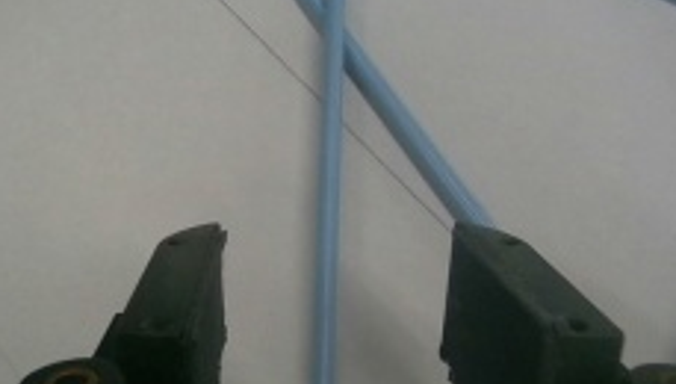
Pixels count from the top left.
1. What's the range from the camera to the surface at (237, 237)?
It's roughly 14.1 cm from the lens.
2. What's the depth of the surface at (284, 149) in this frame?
Looks like 15.0 cm.
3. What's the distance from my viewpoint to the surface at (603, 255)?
About 14.2 cm from the camera.
